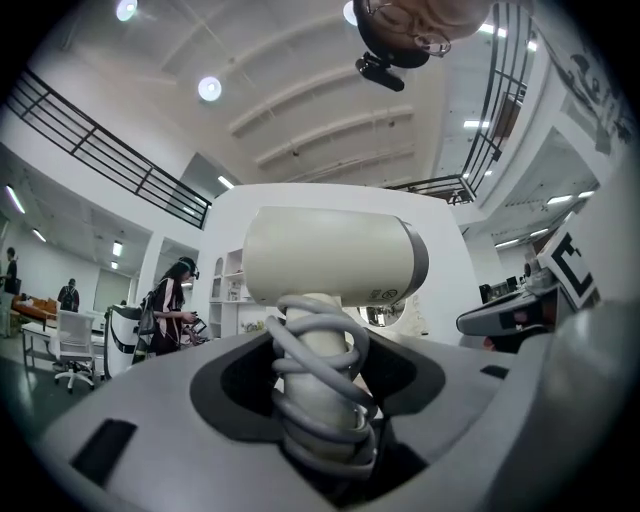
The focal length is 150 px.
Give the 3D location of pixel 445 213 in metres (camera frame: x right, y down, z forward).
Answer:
(1.286, -0.437, 1.262)

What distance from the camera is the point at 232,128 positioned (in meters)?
3.47

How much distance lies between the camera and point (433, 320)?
3.342 ft

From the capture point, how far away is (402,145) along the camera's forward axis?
4417 mm

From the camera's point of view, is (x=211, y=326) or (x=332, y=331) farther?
(x=211, y=326)

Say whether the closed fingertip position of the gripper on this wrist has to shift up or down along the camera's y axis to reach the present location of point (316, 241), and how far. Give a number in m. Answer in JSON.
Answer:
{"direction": "up", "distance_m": 0.062}

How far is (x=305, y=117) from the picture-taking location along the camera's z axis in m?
3.57

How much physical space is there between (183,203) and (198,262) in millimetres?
1322

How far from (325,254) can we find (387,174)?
713.1cm

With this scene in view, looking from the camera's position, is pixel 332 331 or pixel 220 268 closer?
pixel 332 331

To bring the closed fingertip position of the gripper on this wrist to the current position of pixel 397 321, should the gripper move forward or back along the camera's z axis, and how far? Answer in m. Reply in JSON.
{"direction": "forward", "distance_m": 0.980}

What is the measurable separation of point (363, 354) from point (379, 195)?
179.2 cm

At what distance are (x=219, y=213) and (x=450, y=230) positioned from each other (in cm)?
361.8

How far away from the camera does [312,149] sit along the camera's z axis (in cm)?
459.3

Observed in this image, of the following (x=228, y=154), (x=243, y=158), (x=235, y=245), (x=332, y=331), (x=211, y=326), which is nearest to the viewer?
(x=332, y=331)

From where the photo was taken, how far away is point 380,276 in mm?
95

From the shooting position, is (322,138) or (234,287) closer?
(234,287)

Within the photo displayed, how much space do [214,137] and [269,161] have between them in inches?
81.00

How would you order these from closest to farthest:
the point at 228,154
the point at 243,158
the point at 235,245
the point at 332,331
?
the point at 332,331 → the point at 235,245 → the point at 228,154 → the point at 243,158

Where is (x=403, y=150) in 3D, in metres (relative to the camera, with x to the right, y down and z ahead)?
(3.149, -3.998, 4.604)

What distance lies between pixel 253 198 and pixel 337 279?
271.8 cm

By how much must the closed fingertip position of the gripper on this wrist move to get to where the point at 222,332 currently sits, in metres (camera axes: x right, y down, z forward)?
(-1.117, 0.818, 1.325)

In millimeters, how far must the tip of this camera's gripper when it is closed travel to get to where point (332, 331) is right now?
32

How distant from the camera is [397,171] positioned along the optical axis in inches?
216.49

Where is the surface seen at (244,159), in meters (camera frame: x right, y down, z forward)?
(-2.534, -3.242, 4.254)

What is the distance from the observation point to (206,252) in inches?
92.79

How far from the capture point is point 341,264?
93 millimetres
